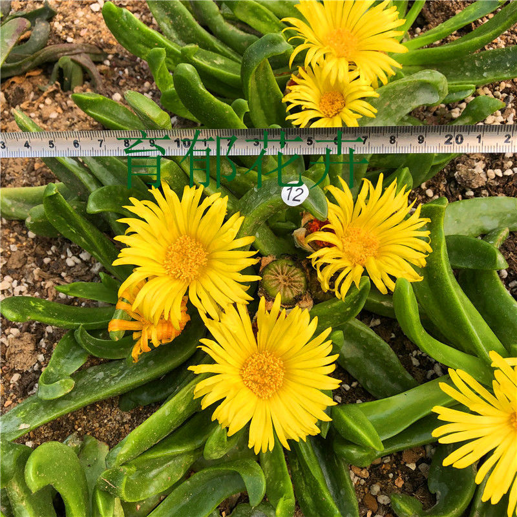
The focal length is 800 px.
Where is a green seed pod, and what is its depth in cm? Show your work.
Position in the image: (284, 280)
Edge pixels: (264, 267), (304, 294)
Span in the image = √((304 − 264)² + (294 − 267)²) = 48 px
Physical span ≈ 1.8 cm
Distance from the camera = focal length × physical span / span in the image = 800 × 1.8 / 48 = 30.0 cm
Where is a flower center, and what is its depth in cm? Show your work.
Position in the image: (263, 374)
Edge pixels: (258, 352), (268, 398)
Span in the image = √((268 − 258)² + (398 − 352)²) = 47 px
Physical span ≈ 1.7 cm
Distance from the camera = focal length × physical span / span in the image = 800 × 1.7 / 47 = 28.9 cm
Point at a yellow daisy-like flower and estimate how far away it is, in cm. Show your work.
Position in the image: (267, 373)
Edge pixels: (238, 305), (297, 441)
Span in the image = √((297 − 238)² + (441 − 305)²) = 148 px
Physical span ≈ 5.4 cm
Distance from the camera = focal length × physical span / span in the image = 800 × 5.4 / 148 = 29.2 cm
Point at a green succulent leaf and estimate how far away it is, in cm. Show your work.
Position in the image: (264, 81)
Edge pixels: (263, 36), (265, 126)
Span in the image = √((265 − 263)² + (126 − 36)²) = 90 px
Physical span ≈ 3.8 cm
Distance from the camera = focal length × physical span / span in the image = 800 × 3.8 / 90 = 33.8 cm
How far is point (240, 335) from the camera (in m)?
0.29
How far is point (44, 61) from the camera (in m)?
0.40
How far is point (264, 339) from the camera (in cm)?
30.0
